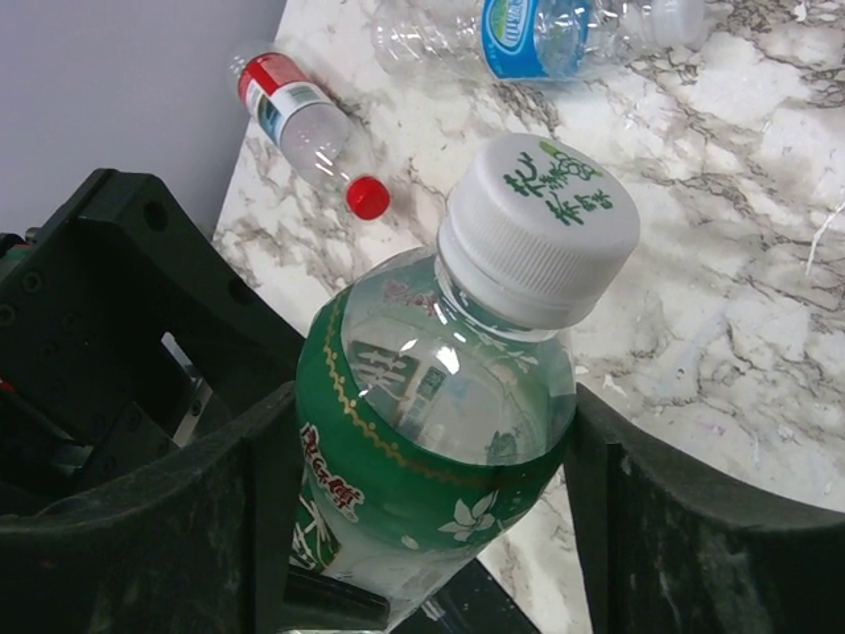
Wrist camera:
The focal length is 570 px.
The green bottle at x=437, y=382 is roughly 5.8cm across.
Side to side, the width of the white bottle at x=321, y=141 is about 5.8cm.
Seen from the camera, of the white bottle at x=321, y=141 and the green bottle at x=437, y=382 the further one is the white bottle.
The estimated distance from the green bottle at x=437, y=382 to the white bottle at x=321, y=141 is 40.2cm.
